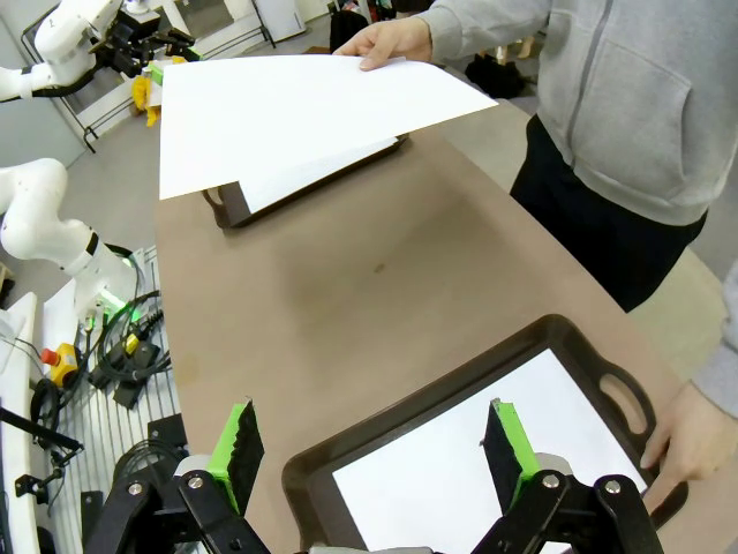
**Give the range difference of pixel (546, 25) relative to pixel (625, 446).
A. 11.0 cm
B. 3.1 cm
C. 20.7 cm
D. 5.8 cm**
A. 11.0 cm

**Is pixel (130, 239) nearer to the point the photo was taken from than pixel (705, 170)?
A. Yes
B. No**
B. No

**For this image, determine the depth of pixel (317, 179).
A. 36.5 cm
B. 74.4 cm**
B. 74.4 cm

**Quick one: depth of pixel (306, 509)?
A. 42.6 cm
B. 80.1 cm**
A. 42.6 cm

**Tell me the distance between pixel (625, 446) and pixel (130, 239).
A. 414.2 cm
B. 175.1 cm
C. 269.3 cm
D. 113.9 cm**
C. 269.3 cm

**Estimate the camera's range to pixel (36, 264).
A. 129.0 cm
B. 258.1 cm**
B. 258.1 cm

